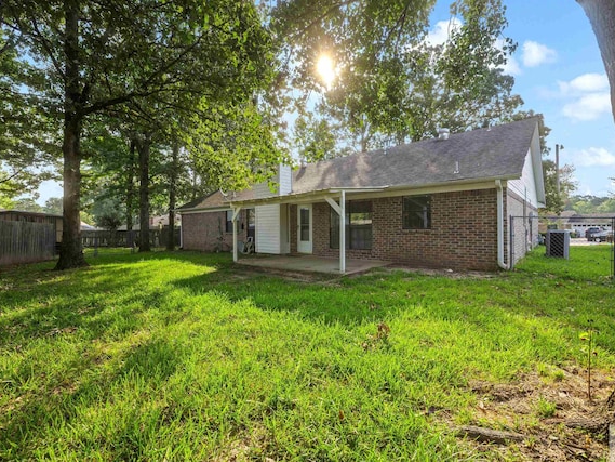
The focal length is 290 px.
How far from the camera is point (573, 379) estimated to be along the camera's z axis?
2644 millimetres

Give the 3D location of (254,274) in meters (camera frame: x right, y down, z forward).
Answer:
(-1.56, 1.27, 8.53)

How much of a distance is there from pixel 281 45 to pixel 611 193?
22.6 metres

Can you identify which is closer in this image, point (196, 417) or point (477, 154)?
point (196, 417)

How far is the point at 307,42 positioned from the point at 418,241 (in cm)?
670

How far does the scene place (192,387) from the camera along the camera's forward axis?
247cm

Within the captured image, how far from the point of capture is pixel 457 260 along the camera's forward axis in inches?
349

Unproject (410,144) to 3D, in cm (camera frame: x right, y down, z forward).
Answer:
(454, -383, 1288)

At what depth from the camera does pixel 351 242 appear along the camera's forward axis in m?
11.3

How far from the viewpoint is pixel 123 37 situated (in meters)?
5.07

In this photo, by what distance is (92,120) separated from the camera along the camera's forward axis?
9984 millimetres

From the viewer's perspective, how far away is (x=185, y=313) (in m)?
4.58

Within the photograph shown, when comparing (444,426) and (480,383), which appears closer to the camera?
(444,426)

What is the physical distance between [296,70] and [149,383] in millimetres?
5941

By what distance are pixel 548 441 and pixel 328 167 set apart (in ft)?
44.2

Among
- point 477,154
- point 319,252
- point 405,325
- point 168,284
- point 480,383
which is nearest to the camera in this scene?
point 480,383

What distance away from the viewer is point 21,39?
6659 millimetres

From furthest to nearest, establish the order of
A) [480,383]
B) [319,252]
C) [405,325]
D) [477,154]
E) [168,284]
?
[319,252] → [477,154] → [168,284] → [405,325] → [480,383]

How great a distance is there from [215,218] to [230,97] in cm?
1120

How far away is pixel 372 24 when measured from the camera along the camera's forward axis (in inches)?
223

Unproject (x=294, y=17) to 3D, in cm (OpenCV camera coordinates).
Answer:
(-23, -385, 525)

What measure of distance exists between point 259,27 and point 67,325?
568cm

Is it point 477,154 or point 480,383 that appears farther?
point 477,154
